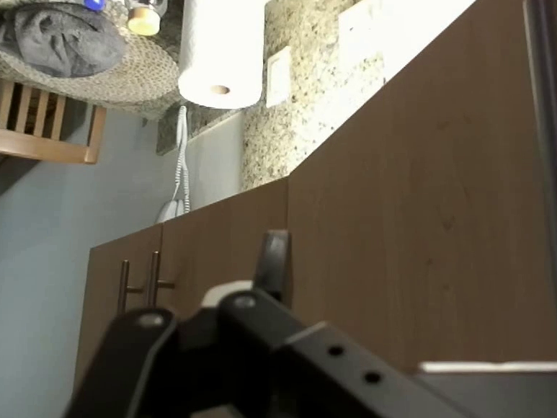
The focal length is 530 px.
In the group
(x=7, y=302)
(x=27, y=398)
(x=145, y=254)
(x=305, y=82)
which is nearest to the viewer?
(x=145, y=254)

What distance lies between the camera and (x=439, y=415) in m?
0.073

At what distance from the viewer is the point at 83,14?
104.3 cm

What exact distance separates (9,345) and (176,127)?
1700 mm

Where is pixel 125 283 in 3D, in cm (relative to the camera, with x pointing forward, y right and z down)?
(74.6, -20.4, 10.1)

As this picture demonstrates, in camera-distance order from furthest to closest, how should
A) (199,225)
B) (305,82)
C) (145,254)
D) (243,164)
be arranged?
(243,164), (305,82), (145,254), (199,225)

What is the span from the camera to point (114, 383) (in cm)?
9.4

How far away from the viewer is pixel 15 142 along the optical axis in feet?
5.333

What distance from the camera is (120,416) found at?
0.086 metres

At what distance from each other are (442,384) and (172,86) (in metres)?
1.347

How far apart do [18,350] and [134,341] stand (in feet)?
8.741

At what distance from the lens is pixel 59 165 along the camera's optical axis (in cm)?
241.6

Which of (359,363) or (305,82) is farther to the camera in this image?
(305,82)

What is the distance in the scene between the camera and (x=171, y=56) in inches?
48.47

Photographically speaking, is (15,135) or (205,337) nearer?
(205,337)

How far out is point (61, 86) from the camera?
136.6cm

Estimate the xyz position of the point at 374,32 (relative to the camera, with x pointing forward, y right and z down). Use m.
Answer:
(0.893, 0.165, -0.304)

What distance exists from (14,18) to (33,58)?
8.4 cm

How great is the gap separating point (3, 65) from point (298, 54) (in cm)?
71.9

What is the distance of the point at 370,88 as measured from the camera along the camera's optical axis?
0.881 meters

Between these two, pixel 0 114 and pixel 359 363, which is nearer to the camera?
pixel 359 363

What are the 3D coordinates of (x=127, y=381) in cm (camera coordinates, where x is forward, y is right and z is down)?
(9.4, -2.5, 2.9)

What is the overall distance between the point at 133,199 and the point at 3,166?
1.975 m
